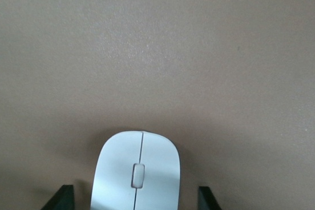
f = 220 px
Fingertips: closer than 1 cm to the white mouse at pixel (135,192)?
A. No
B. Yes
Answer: A
